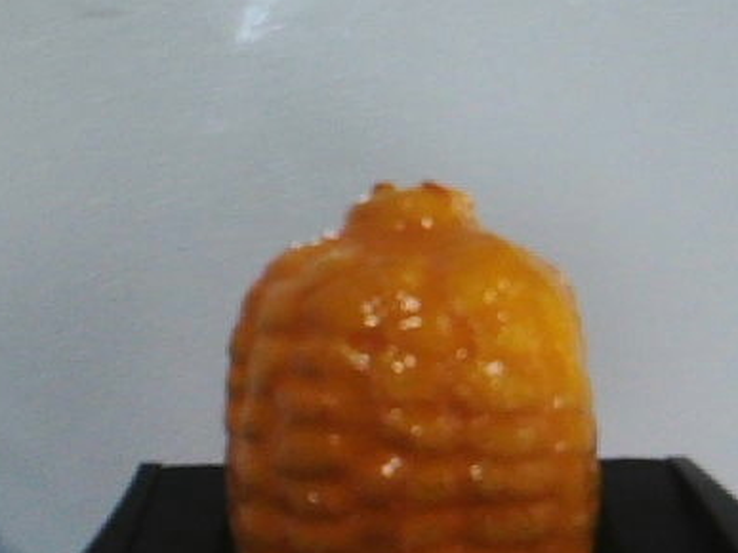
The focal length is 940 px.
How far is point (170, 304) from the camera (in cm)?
21.0
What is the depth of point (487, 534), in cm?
9.1
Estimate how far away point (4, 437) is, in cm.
20.2
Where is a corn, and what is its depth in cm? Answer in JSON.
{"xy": [412, 445], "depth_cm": 8.9}
